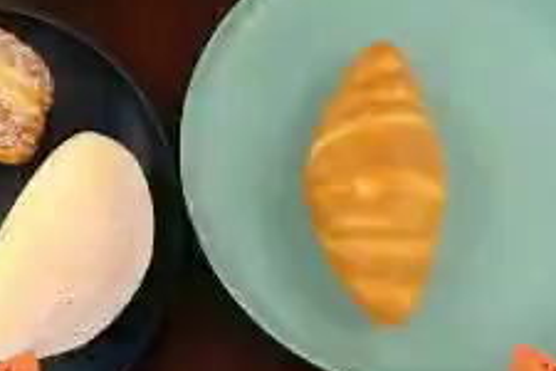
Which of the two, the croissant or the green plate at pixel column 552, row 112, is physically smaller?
The croissant.
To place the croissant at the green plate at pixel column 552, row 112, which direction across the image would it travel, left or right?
Right.
